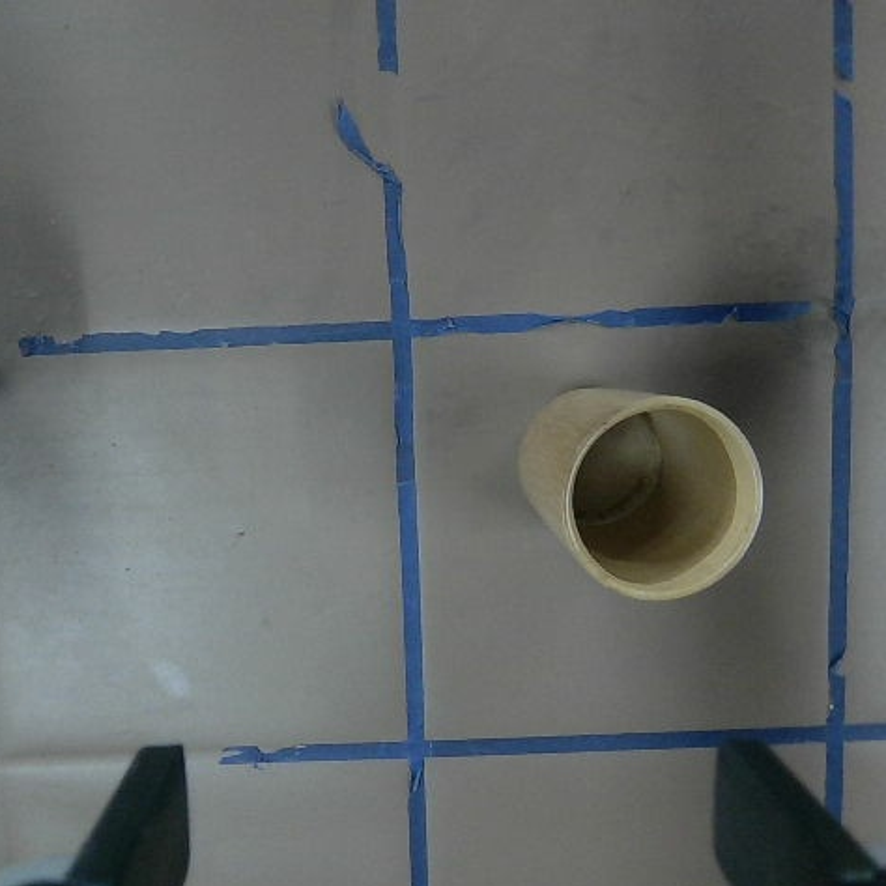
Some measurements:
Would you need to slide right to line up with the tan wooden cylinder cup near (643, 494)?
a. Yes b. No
a
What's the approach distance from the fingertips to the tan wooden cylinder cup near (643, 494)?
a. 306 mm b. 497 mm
a
